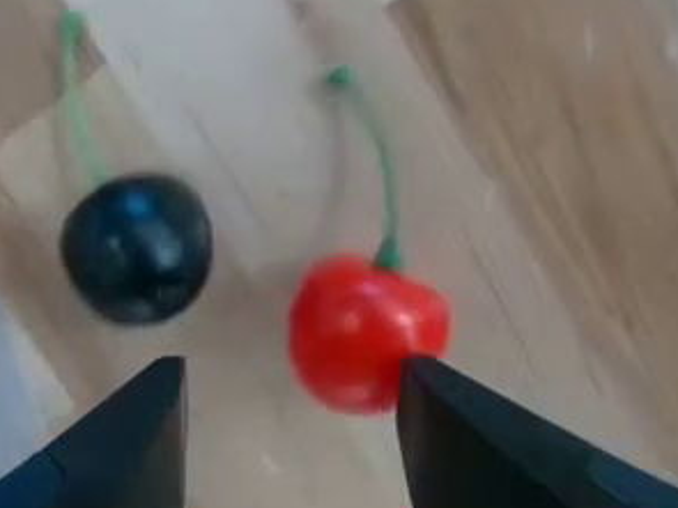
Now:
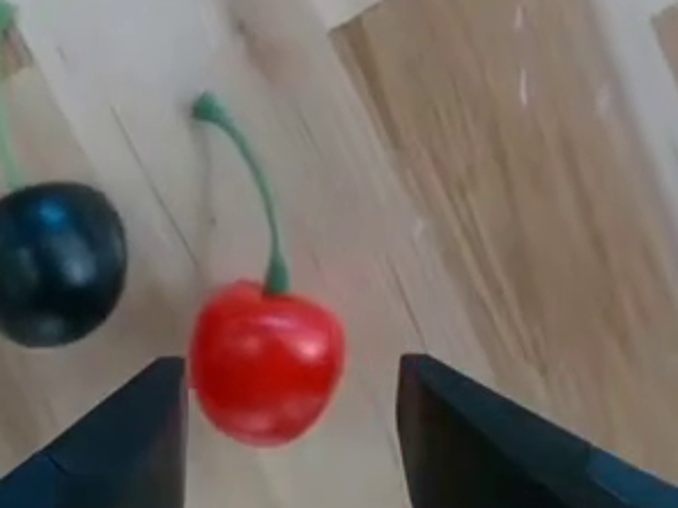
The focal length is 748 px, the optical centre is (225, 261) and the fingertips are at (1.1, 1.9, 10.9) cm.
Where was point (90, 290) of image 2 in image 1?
[178, 273]
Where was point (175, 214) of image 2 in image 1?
[253, 200]
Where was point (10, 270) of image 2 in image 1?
[102, 257]
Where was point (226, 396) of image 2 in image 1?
[325, 368]
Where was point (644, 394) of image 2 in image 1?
out of view
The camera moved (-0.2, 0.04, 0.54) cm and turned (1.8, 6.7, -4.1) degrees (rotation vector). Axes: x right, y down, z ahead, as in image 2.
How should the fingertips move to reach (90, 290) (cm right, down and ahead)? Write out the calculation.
Same point in image 1: (178, 273)
Lens distortion: small
Corrected for the turn = (178, 273) rotated by (-1.8, -6.7, 4.1) degrees = (88, 290)
Shift in x = 88 - 90 = -2 px, too small to triangulate
Depth ~ 11.2 cm
Right of the camera = (x - centre x) * depth / focal length = (90 - 225) * 11.2 / 748 = -2.0 cm
Down from the camera = (y - centre y) * depth / focal length = (290 - 261) * 11.2 / 748 = 0.4 cm
Offset = (right, down, depth) - fingertips = (-2.0, 0.4, 11.2) - (1.1, 1.9, 10.9) = (-3.1, -1.5, 0.3) cm
Would the fingertips close on that exact spot? maybe
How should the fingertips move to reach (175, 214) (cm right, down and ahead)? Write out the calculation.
Same point in image 1: (253, 200)
Lens distortion: small
Corrected for the turn = (253, 200) rotated by (-1.8, -6.7, 4.1) degrees = (169, 223)
Shift in y = 223 - 214 = 9 px, too small to triangulate
Depth ~ 12.5 cm
Right of the camera = (x - centre x) * depth / focal length = (175 - 225) * 12.5 / 748 = -0.8 cm
Down from the camera = (y - centre y) * depth / focal length = (214 - 261) * 12.5 / 748 = -0.8 cm
Offset = (right, down, depth) - fingertips = (-0.8, -0.8, 12.5) - (1.1, 1.9, 10.9) = (-1.9, -2.7, 1.6) cm
Would the fingertips close on that exact spot? no
